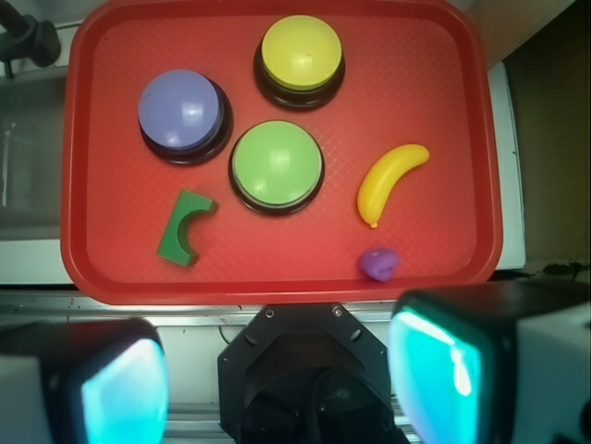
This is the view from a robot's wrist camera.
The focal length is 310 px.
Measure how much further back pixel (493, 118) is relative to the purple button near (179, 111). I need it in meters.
Approx. 0.047 m
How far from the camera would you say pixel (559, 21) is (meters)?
Approx. 0.224 m
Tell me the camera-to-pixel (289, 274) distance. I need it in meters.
Approx. 0.281 m
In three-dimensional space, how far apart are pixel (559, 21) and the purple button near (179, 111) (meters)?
Approx. 0.338 m
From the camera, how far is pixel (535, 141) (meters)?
Approx. 0.278 m
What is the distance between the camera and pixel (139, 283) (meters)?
Approx. 0.275 m
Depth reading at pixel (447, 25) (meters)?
Approx. 0.297 m
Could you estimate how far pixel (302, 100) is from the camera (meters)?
Approx. 0.276 m
